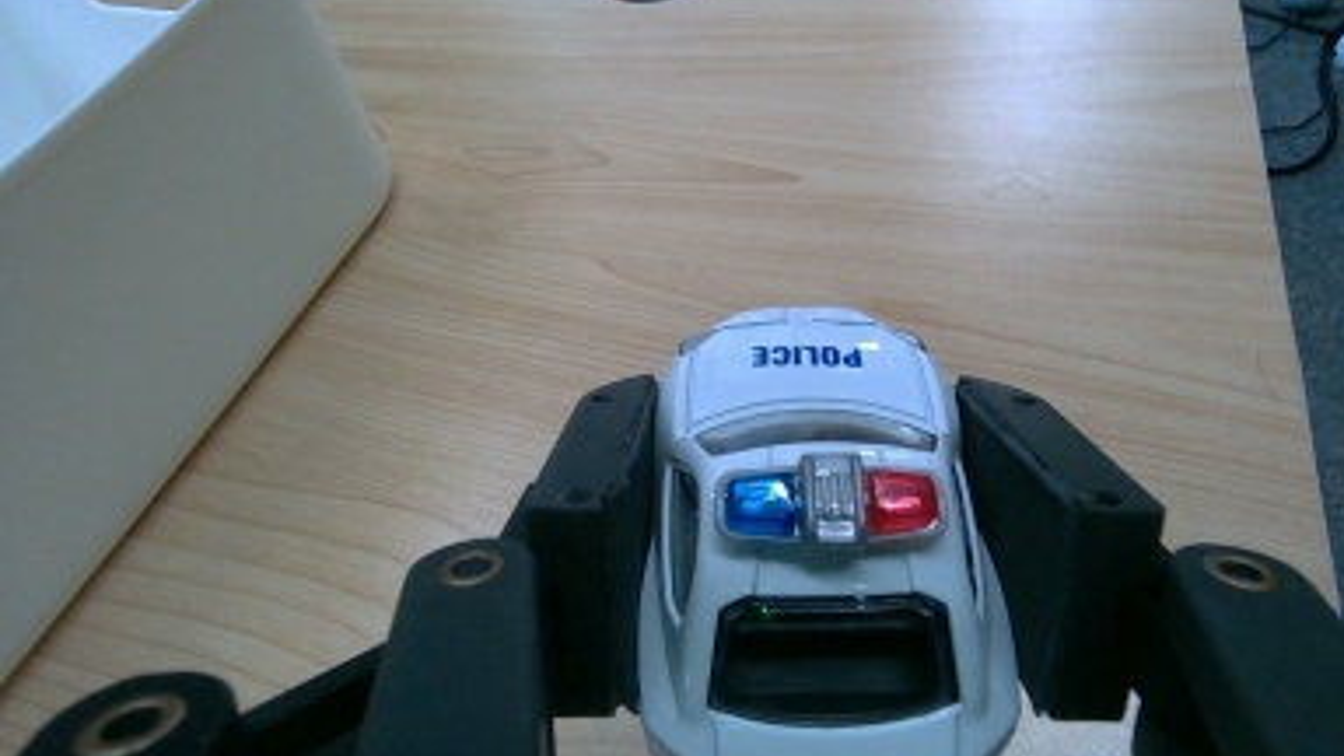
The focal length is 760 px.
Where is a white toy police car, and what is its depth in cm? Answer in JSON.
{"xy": [831, 687], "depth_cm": 7.3}
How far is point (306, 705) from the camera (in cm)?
6.3
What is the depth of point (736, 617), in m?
0.076
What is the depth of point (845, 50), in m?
0.309
